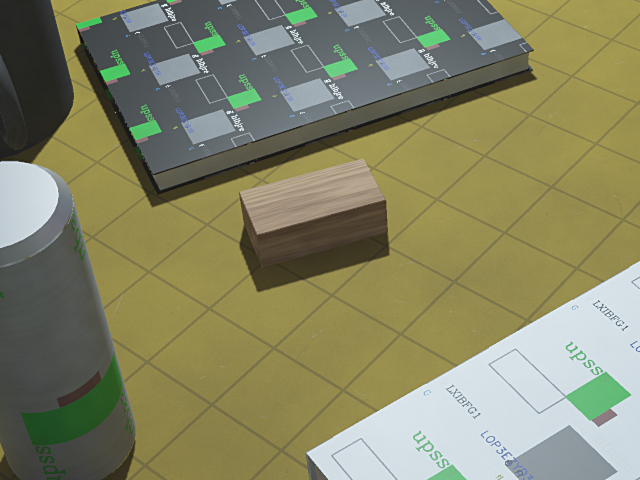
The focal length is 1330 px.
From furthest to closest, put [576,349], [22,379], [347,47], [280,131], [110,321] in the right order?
[347,47], [280,131], [110,321], [576,349], [22,379]

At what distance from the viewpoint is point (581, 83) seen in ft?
2.266

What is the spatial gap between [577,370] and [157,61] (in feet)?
0.996

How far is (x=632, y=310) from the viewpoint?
54.0 cm

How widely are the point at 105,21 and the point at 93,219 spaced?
0.147m

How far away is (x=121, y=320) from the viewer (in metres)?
0.595

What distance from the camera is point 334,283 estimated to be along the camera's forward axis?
0.601m

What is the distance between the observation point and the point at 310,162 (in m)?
0.662

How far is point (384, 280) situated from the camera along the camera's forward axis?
60.0cm

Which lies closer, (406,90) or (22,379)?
(22,379)

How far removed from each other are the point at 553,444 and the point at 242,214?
202mm

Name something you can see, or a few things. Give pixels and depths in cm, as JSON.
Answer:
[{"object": "block", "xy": [313, 212], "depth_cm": 60.5}]

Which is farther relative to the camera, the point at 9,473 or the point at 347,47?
the point at 347,47

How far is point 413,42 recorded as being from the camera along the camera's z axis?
0.704m

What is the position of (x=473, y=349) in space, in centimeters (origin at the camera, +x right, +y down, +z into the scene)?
(6.5, 4.7, 56.7)

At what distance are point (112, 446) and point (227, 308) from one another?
0.319 ft

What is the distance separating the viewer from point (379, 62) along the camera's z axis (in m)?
0.694

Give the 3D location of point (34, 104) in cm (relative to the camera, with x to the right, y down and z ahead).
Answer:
(-14.4, -6.9, 67.5)
